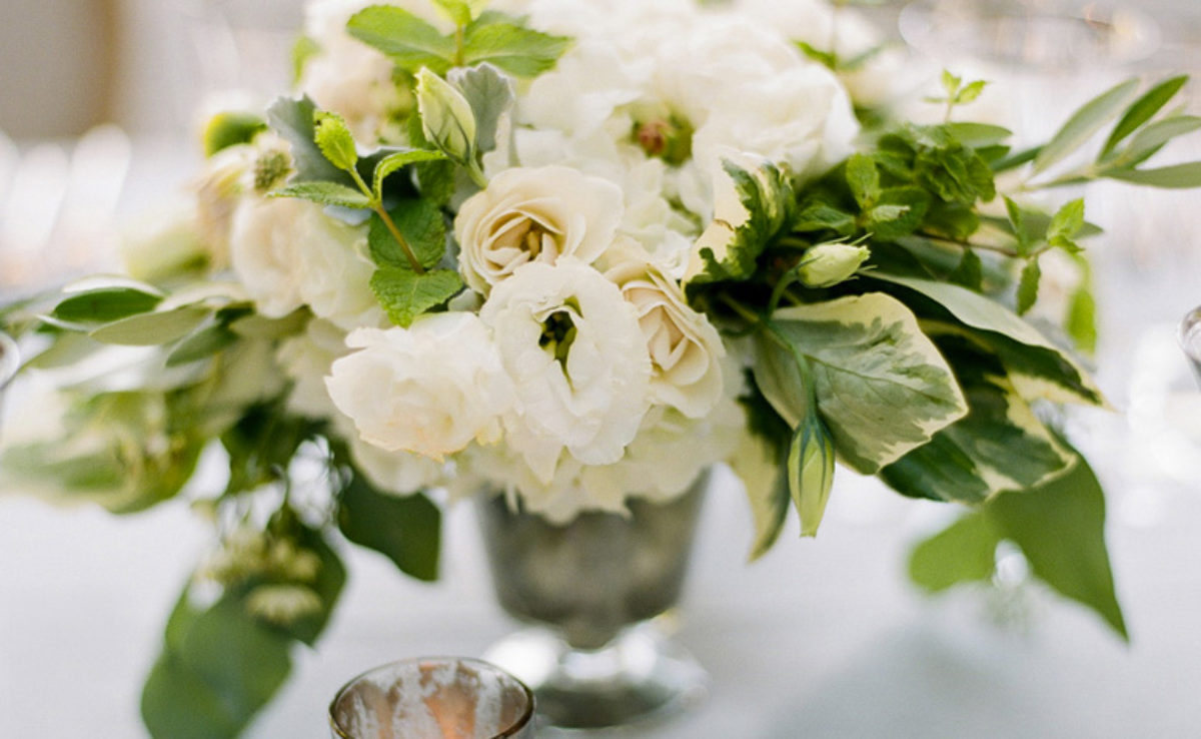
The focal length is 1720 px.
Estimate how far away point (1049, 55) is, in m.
0.885
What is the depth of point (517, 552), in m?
0.664
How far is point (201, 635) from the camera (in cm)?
65.0
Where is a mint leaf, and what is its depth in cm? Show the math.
Position in the image: (512, 48)
Endpoints: (463, 42), (562, 54)
Apparent size = sqrt((562 - 463)^2 + (54 - 42)^2) = 100 px
True size: about 3.2 cm
Depth = focal length * true size / apparent size = 1720 * 3.2 / 100 = 55.0 cm
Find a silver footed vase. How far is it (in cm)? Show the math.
Position in the image: (595, 607)
Endpoints: (574, 521), (623, 725)
Apparent size = sqrt((623 - 574)^2 + (725 - 521)^2) = 210 px
True size: about 8.3 cm
Depth = focal length * true size / apparent size = 1720 * 8.3 / 210 = 68.0 cm
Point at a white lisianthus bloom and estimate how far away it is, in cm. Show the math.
Position in the image: (569, 364)
Endpoints: (547, 265), (590, 463)
Apparent size = sqrt((590 - 547)^2 + (463 - 265)^2) = 203 px
True size: about 5.9 cm
Depth = focal length * true size / apparent size = 1720 * 5.9 / 203 = 50.0 cm
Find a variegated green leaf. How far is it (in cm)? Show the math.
Position in the image: (872, 375)
Endpoints: (810, 305), (927, 440)
Apparent size = sqrt((927 - 810)^2 + (440 - 305)^2) = 179 px
True size: about 5.4 cm
Depth = focal length * true size / apparent size = 1720 * 5.4 / 179 = 51.9 cm
